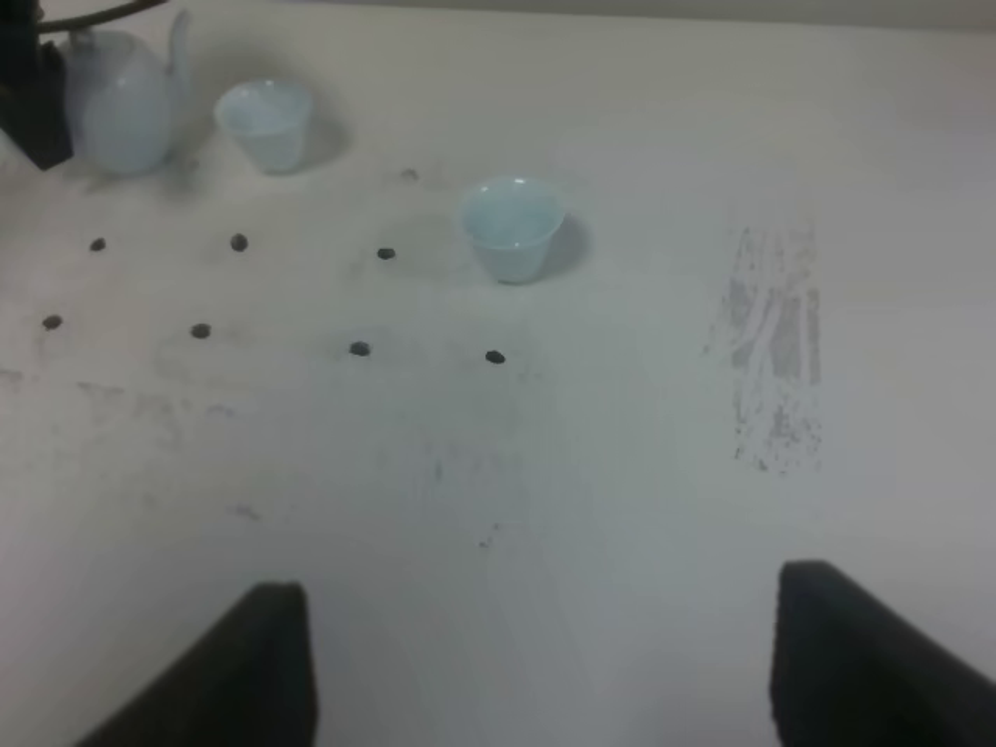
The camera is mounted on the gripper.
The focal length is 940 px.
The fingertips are 0.25m off the table.
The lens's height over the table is 0.36m.
